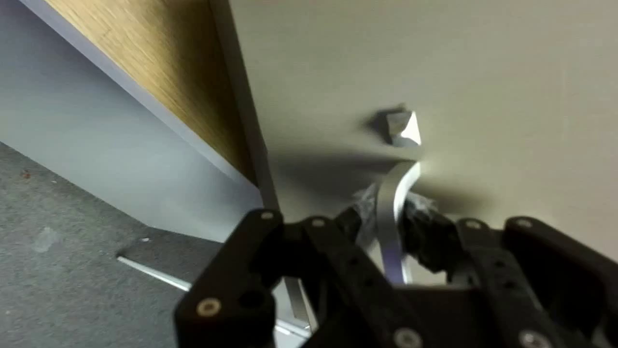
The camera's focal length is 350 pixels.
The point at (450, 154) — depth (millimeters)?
153 millimeters
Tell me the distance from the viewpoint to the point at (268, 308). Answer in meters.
0.089 meters
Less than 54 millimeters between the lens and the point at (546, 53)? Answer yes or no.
no
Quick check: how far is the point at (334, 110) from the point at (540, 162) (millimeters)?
87 millimeters
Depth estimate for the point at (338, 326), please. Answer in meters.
0.081 meters
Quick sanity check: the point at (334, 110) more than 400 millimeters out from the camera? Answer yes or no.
no
